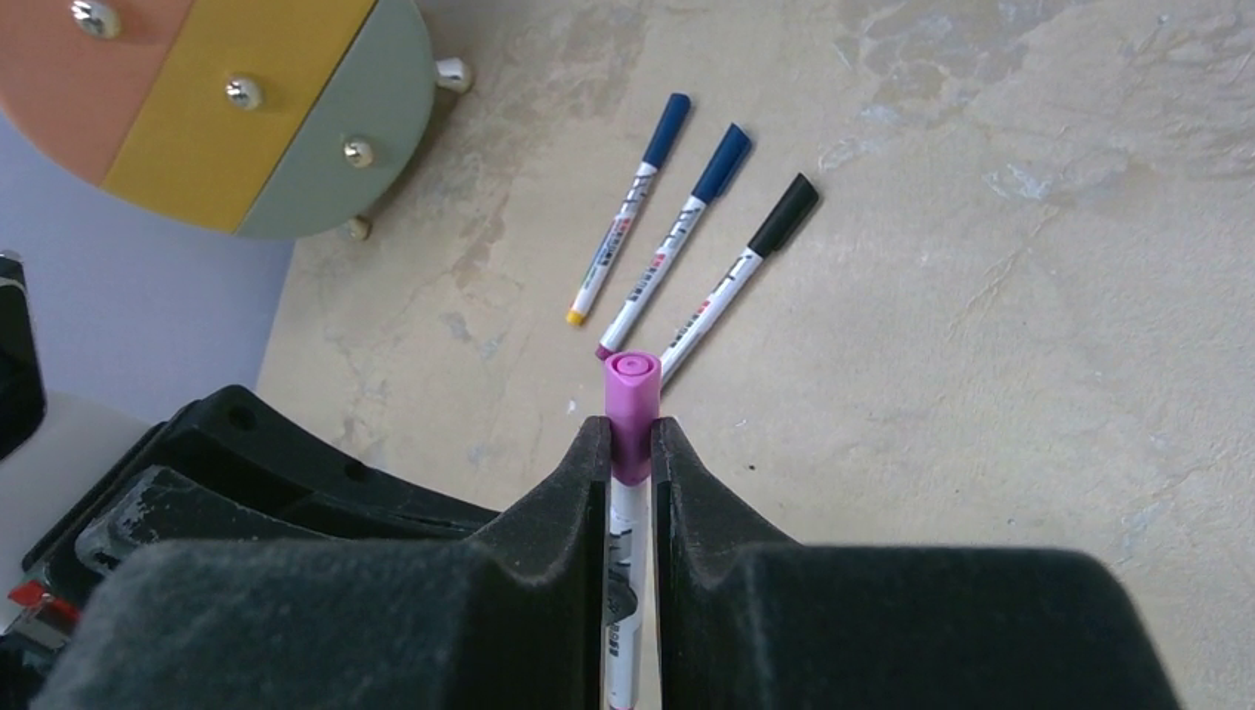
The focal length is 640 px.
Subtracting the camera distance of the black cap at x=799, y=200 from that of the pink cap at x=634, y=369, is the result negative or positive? Negative
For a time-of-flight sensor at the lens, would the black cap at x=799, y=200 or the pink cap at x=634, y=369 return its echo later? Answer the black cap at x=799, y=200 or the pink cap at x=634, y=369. The black cap
